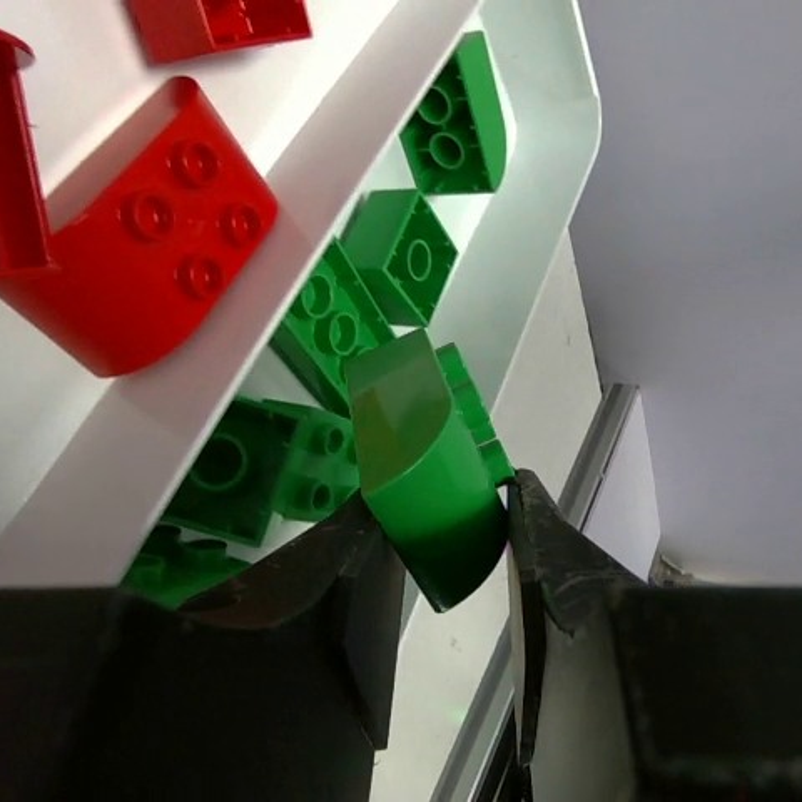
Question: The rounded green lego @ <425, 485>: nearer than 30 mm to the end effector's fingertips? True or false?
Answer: false

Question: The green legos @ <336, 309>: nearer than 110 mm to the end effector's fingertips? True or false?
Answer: true

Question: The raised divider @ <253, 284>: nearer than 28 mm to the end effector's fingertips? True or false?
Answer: false

